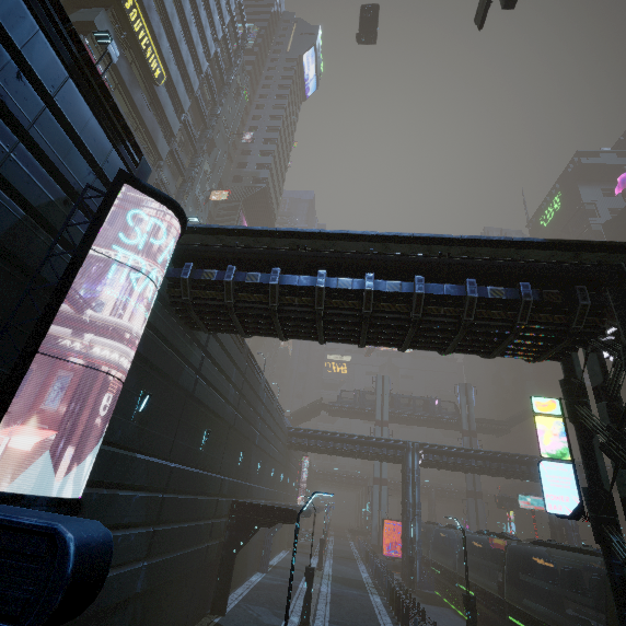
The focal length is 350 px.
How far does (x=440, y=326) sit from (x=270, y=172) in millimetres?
51005

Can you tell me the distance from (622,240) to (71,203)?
260 ft

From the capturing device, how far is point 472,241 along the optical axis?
9.58 metres

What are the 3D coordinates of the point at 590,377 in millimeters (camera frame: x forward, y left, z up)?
(11056, -8512, -1978)

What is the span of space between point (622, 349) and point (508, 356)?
2.76 meters

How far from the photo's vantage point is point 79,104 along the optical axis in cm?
681

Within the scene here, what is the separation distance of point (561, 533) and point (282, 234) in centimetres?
4087

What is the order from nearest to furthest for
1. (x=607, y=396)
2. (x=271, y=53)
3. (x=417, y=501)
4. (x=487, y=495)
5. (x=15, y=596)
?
(x=15, y=596) < (x=607, y=396) < (x=417, y=501) < (x=271, y=53) < (x=487, y=495)

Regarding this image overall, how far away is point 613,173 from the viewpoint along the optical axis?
81812mm

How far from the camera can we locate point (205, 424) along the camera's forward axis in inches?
584

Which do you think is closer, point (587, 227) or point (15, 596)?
point (15, 596)

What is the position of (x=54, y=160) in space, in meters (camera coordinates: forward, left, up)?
(6.31, 4.76, 2.80)

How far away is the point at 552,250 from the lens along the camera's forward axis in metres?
9.53

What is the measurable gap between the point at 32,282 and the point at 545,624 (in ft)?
72.2

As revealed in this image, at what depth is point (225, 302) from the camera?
1028 centimetres

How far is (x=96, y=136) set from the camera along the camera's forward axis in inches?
288

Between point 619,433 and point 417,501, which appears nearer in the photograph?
point 619,433

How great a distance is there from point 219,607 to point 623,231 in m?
77.8

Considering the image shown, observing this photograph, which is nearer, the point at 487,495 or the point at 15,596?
the point at 15,596

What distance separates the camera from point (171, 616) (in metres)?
12.8

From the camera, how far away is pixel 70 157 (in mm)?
6678

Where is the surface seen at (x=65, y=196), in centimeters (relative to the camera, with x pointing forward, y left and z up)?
(660, 478, 224)

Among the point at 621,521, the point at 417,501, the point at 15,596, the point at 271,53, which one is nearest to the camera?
the point at 15,596
